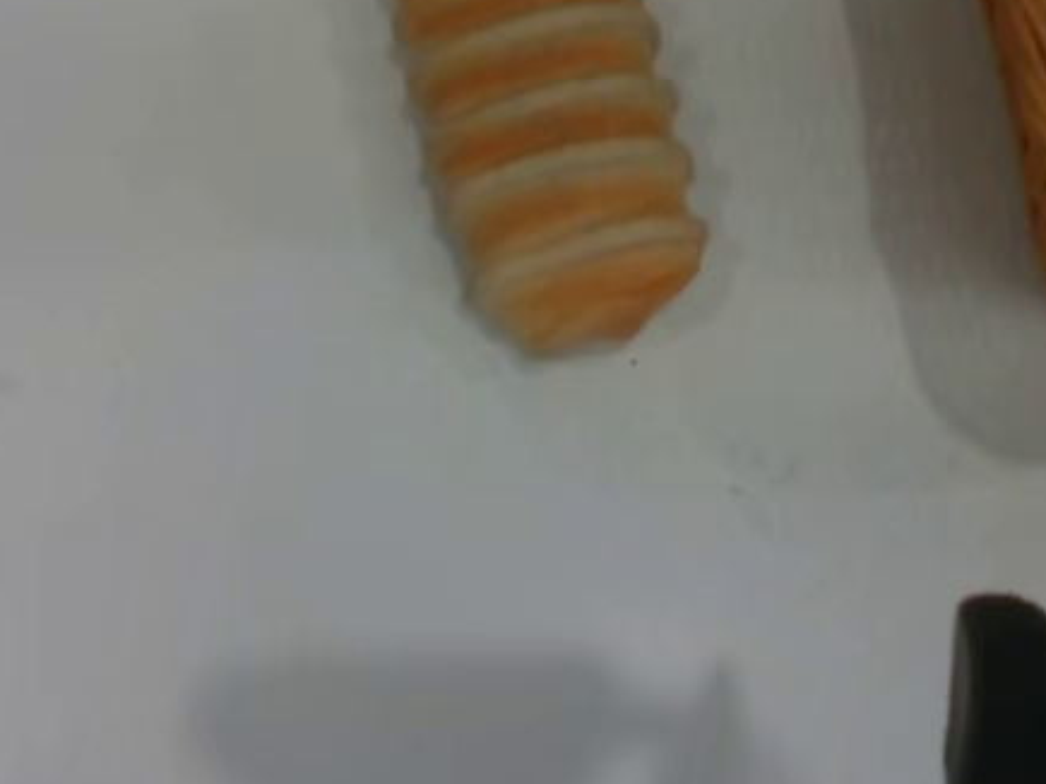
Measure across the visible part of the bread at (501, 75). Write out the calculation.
True size ≈ 5.5 cm
Edges: (412, 98), (656, 36)
Size in pixels = √((656 - 412)² + (98 - 36)²) = 252 px
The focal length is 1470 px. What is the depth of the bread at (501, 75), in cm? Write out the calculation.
Distance from the camera = focal length × true size / size in pixels = 1470 × 5.5 / 252 = 32.1 cm
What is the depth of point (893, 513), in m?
0.346
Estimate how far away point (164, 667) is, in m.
0.308
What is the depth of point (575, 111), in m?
0.313
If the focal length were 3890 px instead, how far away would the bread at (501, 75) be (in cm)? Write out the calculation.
Distance from the camera = focal length × true size / size in pixels = 3890 × 5.5 / 252 = 84.9 cm
